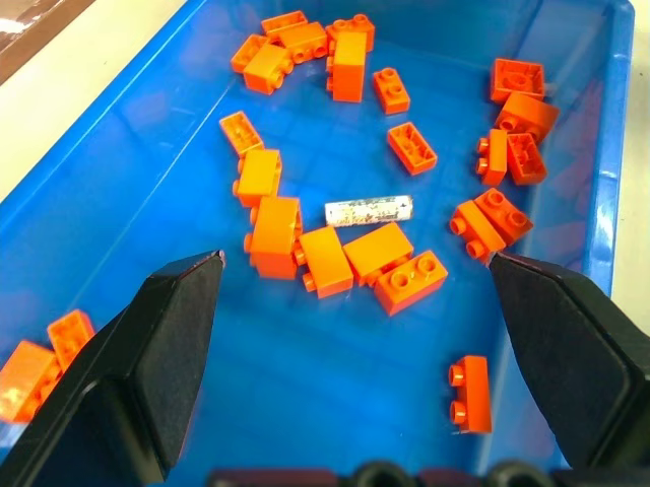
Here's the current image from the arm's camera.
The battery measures 0.013 m across.
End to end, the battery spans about 0.045 m.
